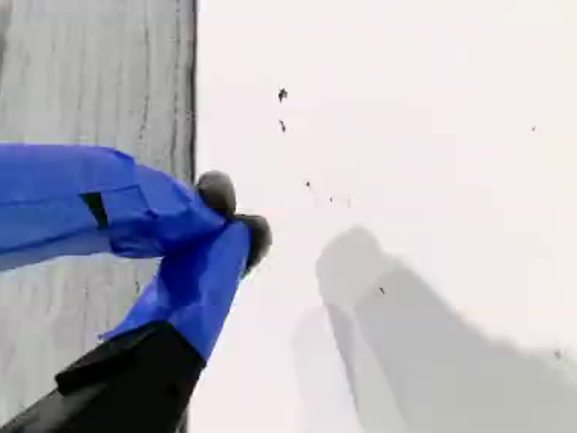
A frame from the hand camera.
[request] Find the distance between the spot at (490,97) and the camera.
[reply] Approximately 12.5 centimetres
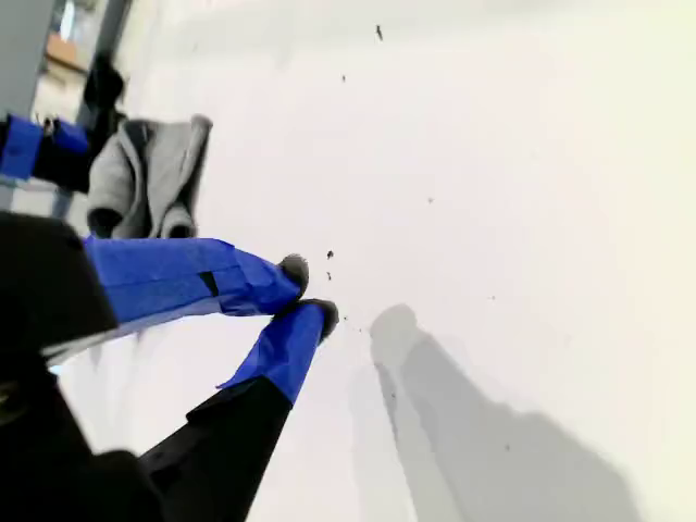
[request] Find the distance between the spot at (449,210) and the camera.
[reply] Approximately 14.5 centimetres
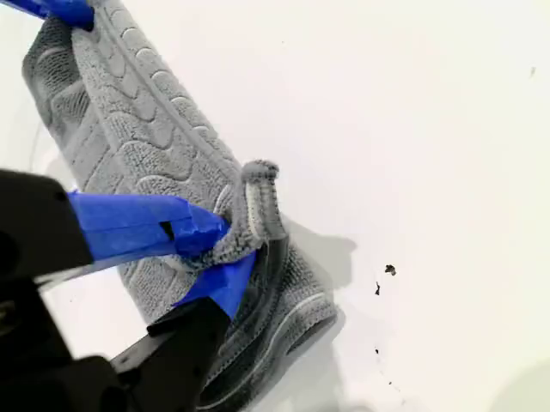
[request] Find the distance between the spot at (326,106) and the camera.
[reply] Approximately 15.7 centimetres
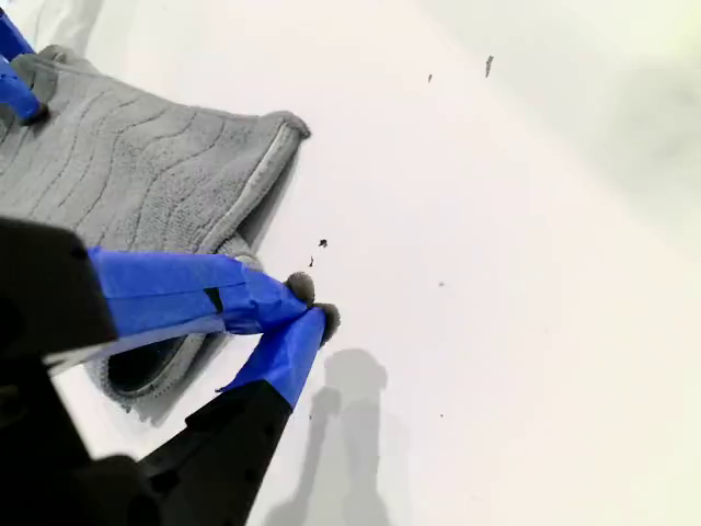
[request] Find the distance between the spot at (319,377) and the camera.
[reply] Approximately 16.7 centimetres
